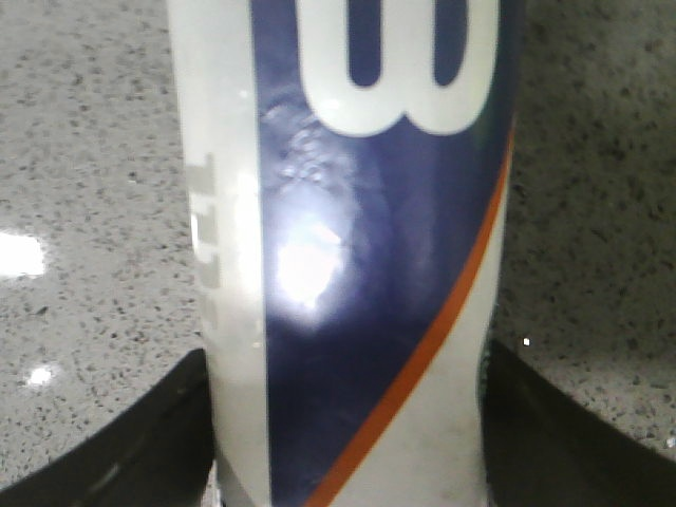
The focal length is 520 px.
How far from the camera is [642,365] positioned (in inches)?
5.97

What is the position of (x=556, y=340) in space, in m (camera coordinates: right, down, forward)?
(0.066, 0.030, 0.156)

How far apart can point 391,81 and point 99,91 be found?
13.1 centimetres

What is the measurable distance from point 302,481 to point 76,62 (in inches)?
6.02

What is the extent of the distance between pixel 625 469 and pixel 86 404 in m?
0.191

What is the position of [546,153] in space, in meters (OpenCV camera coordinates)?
(0.059, -0.025, 0.147)

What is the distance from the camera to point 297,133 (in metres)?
0.083

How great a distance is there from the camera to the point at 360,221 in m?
0.086

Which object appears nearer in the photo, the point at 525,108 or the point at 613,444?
the point at 613,444

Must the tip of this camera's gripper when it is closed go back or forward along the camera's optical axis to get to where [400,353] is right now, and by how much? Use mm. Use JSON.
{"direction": "back", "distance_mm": 24}

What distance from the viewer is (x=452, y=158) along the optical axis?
0.284 ft

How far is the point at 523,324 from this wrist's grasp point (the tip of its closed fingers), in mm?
68

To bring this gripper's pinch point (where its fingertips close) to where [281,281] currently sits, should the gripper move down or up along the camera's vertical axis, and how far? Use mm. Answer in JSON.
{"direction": "up", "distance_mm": 25}

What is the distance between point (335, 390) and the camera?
94 millimetres

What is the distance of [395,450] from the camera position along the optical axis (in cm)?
9.7

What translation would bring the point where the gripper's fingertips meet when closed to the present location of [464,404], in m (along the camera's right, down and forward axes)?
(0.022, -0.001, -0.017)

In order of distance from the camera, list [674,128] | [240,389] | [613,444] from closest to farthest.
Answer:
1. [613,444]
2. [240,389]
3. [674,128]

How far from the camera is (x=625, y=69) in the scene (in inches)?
5.44

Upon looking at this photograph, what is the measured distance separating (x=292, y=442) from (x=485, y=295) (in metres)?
0.045

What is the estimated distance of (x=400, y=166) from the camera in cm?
8.4

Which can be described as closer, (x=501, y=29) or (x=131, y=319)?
(x=501, y=29)

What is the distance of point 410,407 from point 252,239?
0.042 meters

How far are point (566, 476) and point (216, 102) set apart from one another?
7.7cm

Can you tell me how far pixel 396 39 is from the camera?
0.079 meters

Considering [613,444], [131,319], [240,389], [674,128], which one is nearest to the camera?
[613,444]

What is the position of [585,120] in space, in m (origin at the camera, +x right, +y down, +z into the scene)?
(0.068, -0.033, 0.143)

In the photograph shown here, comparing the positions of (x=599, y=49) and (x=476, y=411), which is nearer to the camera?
(x=476, y=411)
